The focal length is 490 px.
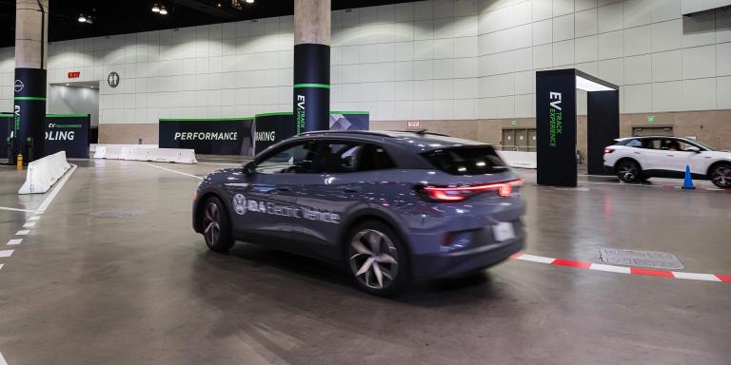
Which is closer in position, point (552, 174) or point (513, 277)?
point (513, 277)

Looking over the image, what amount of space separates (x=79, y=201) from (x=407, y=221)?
10.4 meters

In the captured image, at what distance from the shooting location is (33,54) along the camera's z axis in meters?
25.1

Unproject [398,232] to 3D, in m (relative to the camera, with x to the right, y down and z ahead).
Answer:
(0.29, 0.45, 4.42)

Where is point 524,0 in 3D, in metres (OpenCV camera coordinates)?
(9.45, -10.81, 29.27)

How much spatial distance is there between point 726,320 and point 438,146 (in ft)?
9.16

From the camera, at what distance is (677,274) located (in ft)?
18.1

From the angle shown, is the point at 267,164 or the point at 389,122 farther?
the point at 389,122

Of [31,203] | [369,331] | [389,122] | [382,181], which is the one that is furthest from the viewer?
[389,122]

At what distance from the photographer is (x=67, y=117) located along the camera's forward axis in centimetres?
3341

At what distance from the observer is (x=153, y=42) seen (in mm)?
42844

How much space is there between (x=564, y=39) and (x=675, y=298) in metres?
26.2

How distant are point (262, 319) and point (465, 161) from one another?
7.62 feet

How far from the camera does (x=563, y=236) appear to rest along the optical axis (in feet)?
25.1

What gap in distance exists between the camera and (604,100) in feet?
66.5

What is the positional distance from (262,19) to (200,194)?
34.5 meters

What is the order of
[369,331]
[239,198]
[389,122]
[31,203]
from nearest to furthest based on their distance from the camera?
[369,331] < [239,198] < [31,203] < [389,122]

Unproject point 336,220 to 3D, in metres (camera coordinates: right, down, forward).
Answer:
(-0.29, 0.38, 4.89)

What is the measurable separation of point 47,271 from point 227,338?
3181 mm

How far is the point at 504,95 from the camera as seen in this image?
101 feet

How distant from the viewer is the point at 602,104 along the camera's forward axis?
66.5 feet

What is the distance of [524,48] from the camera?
1160 inches

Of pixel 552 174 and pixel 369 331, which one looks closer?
pixel 369 331
